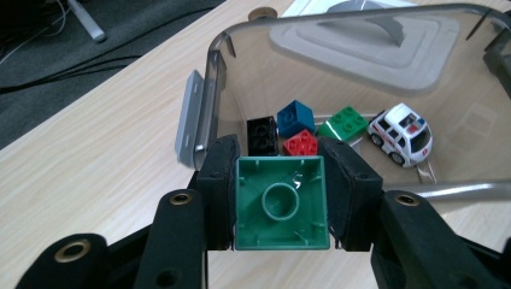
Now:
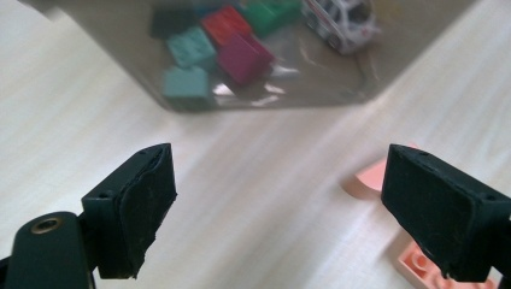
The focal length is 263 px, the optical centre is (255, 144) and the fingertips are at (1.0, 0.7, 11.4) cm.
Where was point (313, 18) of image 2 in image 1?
[379, 138]
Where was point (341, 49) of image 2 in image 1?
[404, 165]
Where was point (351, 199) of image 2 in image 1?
out of view
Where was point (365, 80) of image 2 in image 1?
[423, 183]
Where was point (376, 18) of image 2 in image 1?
[434, 139]
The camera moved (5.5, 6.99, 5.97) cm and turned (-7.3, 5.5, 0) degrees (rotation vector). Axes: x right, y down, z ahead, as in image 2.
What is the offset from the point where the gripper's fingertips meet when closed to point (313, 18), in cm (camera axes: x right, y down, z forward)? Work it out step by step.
Same point in image 1: (379, 138)
Lens distortion: small
Without the rotation = (379, 138) rotated by (7.3, -5.5, 0) degrees = (351, 105)
Parallax in y = 105 - 18 = 87 px
Pixels from centre = 105 - 144 = -39 px
Depth = (focal length × move down - pixels from centre × move ahead) / parallax = (263 × 6.99 - (-39) × 5.97) / 87 = (1838.37 - (-232.83)) / 87 = 2071.2 / 87 = 23.8 cm
Right of the camera ≈ 5.4 cm
Down from the camera ≈ -11.5 cm
From the fingertips = (right, down, depth) - fingertips = (5.4, -11.5, 23.8) - (1.0, 0.7, 11.4) = (4.4, -12.2, 12.4) cm
Between the fingers? no
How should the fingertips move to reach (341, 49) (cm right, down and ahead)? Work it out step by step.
Same point in image 1: (404, 165)
Lens distortion: small
Without the rotation = (404, 165) rotated by (7.3, -5.5, 0) degrees = (372, 131)
Parallax in y = 131 - 49 = 82 px
Pixels from centre = 131 - 144 = -13 px
Depth = (focal length × move down - pixels from centre × move ahead) / parallax = (263 × 6.99 - (-13) × 5.97) / 82 = (1838.37 - (-77.61)) / 82 = 1915.98 / 82 = 23.4 cm
Right of the camera = (x - centre x) × depth / focal length = (341 - 255) × 23.4 / 263 = 7.7 cm
Down from the camera = (y - centre y) × depth / focal length = (49 - 144) × 23.4 / 263 = -8.5 cm
From the fingertips = (right, down, depth) - fingertips = (7.7, -8.5, 23.4) - (1.0, 0.7, 11.4) = (6.7, -9.2, 12.0) cm
Between the fingers? no
